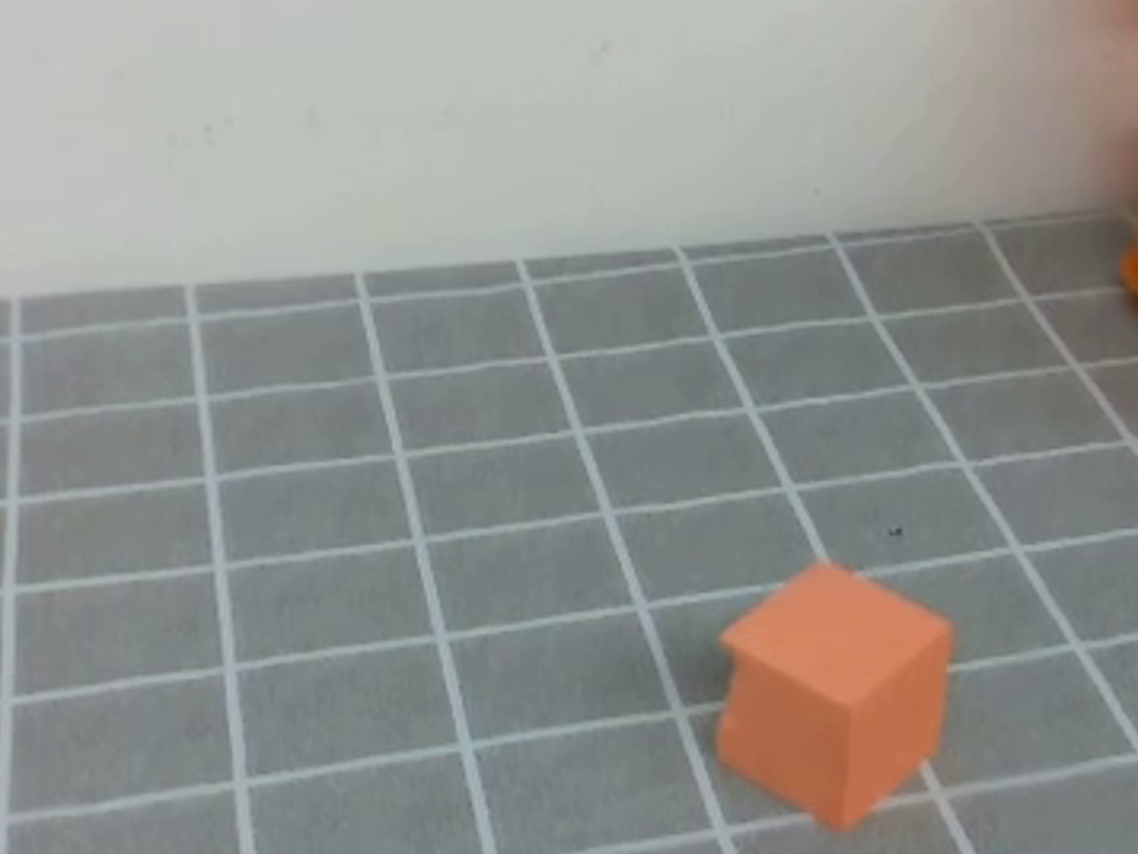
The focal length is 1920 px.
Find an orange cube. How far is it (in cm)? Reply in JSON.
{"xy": [836, 709], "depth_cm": 40.0}
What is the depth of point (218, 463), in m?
0.523
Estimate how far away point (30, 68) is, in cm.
54.8
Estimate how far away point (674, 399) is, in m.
0.551
